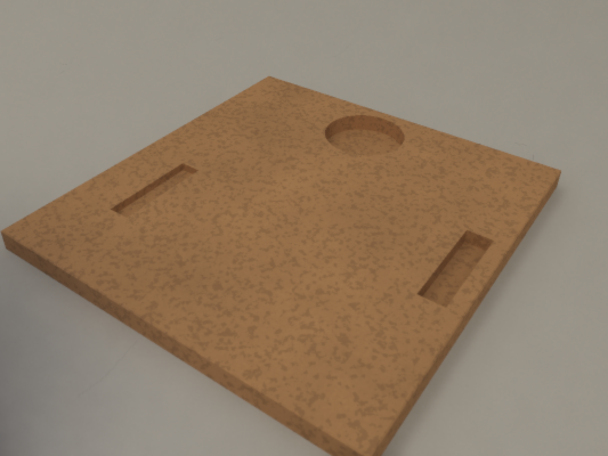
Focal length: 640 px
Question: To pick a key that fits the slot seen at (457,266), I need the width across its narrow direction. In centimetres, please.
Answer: 1.1

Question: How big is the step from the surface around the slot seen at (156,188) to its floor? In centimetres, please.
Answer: 0.3

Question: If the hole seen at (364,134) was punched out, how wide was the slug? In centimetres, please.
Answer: 3.7

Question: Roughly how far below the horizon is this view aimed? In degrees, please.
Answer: 39

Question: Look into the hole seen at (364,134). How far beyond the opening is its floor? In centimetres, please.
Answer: 0.8

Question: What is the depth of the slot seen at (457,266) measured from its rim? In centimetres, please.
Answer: 0.6

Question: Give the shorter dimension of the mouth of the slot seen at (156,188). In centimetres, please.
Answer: 0.9

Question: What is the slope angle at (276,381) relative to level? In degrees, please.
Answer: 0

